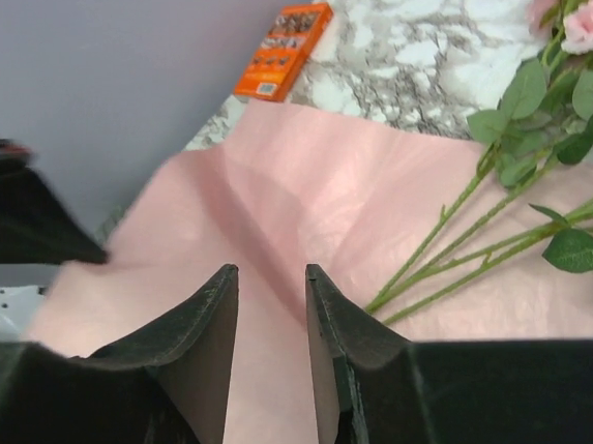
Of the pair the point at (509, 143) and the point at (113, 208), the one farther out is the point at (113, 208).
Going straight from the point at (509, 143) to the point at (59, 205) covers 363 mm.
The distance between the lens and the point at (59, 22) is 544 mm.
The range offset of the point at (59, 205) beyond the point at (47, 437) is 239 mm.
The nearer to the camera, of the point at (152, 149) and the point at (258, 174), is the point at (258, 174).
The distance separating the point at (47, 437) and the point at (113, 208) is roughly 785 mm.
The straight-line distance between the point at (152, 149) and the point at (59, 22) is 237 mm.
